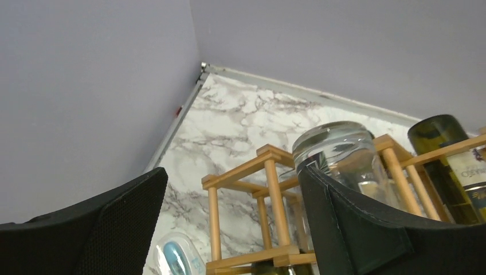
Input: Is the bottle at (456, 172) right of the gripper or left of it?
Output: right
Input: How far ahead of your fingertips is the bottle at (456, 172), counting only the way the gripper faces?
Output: 0.110 meters
